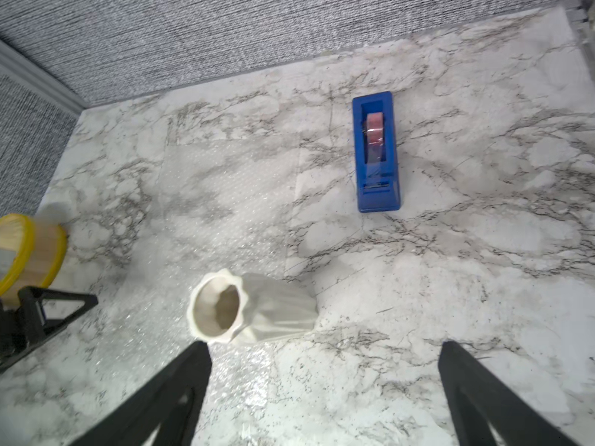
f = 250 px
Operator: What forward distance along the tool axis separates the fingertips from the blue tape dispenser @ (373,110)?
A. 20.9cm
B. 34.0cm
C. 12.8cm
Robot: B
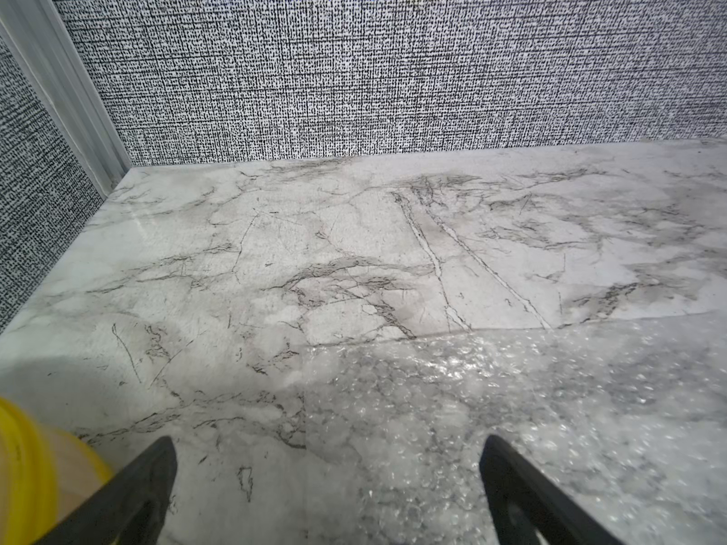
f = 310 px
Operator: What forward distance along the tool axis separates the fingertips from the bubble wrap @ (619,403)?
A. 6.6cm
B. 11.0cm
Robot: A
